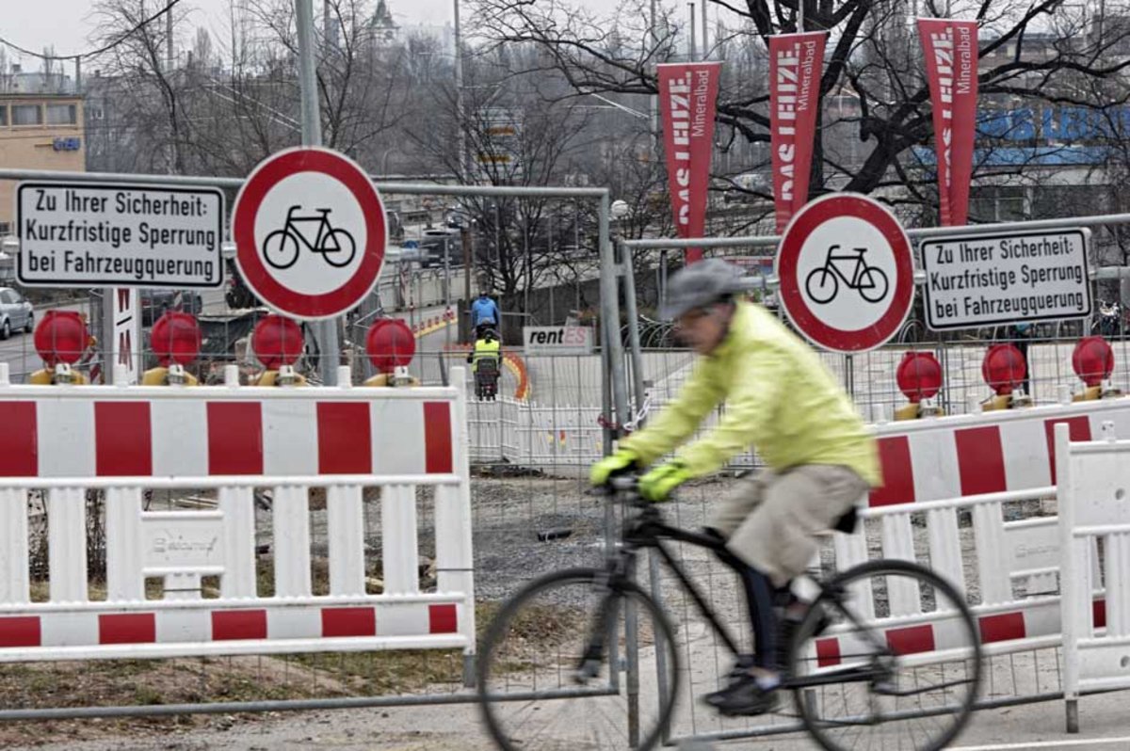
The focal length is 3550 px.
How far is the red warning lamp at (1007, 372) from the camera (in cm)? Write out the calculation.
Opposite edges: (1004, 343), (1004, 395)
Physical size ≈ 23.5 cm
Size in the image = 395 - 343 = 52 px
Distance = focal length × physical size / size in the image = 3550 × 23.5 / 52 = 1604.3 cm
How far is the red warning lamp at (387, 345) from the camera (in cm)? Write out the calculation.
Opposite edges: (390, 317), (390, 373)
Physical size ≈ 23.0 cm
Size in the image = 373 - 317 = 56 px
Distance = focal length × physical size / size in the image = 3550 × 23.0 / 56 = 1458.0 cm
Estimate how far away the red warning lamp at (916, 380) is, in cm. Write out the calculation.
Opposite edges: (917, 351), (917, 403)
Physical size ≈ 23.0 cm
Size in the image = 403 - 351 = 52 px
Distance = focal length × physical size / size in the image = 3550 × 23.0 / 52 = 1570.2 cm
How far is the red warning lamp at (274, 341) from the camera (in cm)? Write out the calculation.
Opposite edges: (275, 314), (275, 370)
Physical size ≈ 23.1 cm
Size in the image = 370 - 314 = 56 px
Distance = focal length × physical size / size in the image = 3550 × 23.1 / 56 = 1464.4 cm
